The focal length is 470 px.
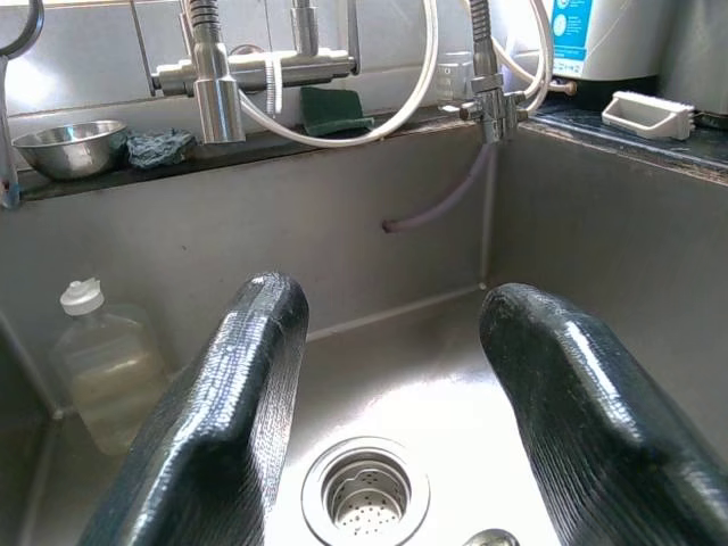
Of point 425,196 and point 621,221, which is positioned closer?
point 621,221

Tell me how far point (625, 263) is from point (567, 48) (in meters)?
0.245

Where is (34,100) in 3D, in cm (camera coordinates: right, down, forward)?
(-27.8, -14.7, 38.3)

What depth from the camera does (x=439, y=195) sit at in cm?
52.7

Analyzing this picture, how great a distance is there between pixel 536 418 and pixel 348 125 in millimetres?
409

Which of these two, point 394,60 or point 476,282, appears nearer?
point 394,60

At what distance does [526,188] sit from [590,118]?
90 millimetres

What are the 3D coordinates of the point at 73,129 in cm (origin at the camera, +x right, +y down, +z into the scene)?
(-25.4, -12.7, 39.7)

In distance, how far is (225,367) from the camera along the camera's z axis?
0.206 feet

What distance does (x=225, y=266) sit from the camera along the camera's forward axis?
0.466 meters

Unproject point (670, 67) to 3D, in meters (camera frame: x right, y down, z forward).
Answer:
(0.288, -0.195, 0.425)

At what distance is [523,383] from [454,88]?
487 mm

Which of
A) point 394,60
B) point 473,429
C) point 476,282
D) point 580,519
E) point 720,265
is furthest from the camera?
point 476,282

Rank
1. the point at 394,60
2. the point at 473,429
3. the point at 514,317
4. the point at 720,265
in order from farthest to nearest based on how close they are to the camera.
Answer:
1. the point at 394,60
2. the point at 473,429
3. the point at 720,265
4. the point at 514,317

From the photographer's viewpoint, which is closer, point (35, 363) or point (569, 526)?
point (569, 526)

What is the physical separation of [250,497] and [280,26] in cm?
45.9

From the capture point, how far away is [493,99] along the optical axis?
0.358 m

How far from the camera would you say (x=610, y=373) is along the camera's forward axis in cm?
6.3

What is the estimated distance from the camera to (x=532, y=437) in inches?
3.12

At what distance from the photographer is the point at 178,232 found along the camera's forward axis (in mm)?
431

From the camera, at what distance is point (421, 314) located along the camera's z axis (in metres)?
0.585

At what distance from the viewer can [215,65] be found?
23.5 centimetres

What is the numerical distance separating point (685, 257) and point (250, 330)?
0.379 metres
